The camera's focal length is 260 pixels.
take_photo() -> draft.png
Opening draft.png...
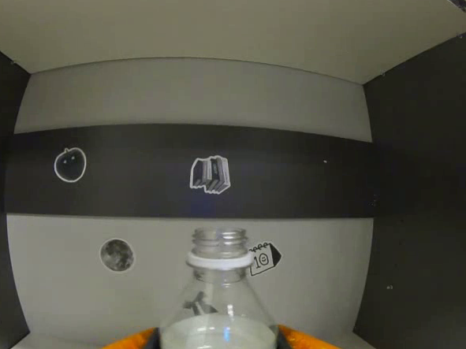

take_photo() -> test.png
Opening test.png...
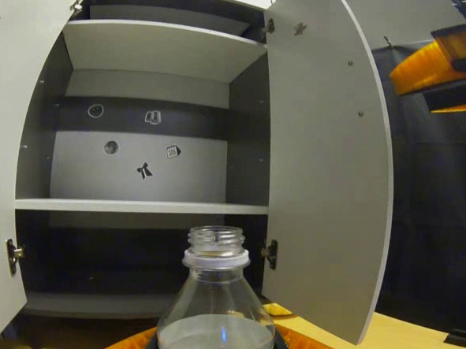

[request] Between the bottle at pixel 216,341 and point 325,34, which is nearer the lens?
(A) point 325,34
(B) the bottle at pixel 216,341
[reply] B
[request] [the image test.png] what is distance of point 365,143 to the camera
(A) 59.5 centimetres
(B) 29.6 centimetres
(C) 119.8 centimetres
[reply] B
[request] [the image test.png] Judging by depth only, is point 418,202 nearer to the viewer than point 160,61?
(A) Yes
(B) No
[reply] B
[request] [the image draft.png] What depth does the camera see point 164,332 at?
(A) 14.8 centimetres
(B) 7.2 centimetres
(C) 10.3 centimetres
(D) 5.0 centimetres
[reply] C
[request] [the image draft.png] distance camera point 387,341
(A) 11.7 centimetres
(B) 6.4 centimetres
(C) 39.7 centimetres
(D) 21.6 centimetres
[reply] D
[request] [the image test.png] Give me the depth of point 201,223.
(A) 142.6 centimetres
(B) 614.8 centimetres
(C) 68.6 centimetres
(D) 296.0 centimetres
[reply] C
